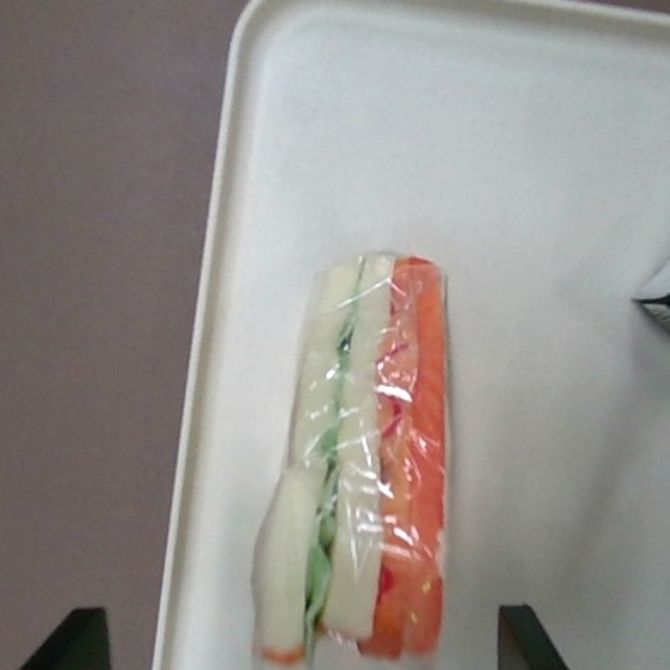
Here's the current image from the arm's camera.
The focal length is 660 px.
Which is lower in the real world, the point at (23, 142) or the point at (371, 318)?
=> point at (23, 142)
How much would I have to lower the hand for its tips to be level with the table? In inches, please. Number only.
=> 4.3
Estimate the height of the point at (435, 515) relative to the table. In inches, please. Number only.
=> 2.2
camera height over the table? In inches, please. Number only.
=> 10.1
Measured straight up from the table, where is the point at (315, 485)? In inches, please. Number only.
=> 2.2
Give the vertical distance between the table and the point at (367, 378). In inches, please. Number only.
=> 1.6
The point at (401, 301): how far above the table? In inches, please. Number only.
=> 1.2
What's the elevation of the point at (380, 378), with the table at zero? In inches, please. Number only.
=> 1.7
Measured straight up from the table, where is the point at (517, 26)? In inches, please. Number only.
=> 0.0
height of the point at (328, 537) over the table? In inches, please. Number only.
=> 2.4
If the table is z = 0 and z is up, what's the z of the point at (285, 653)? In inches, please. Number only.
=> 2.7
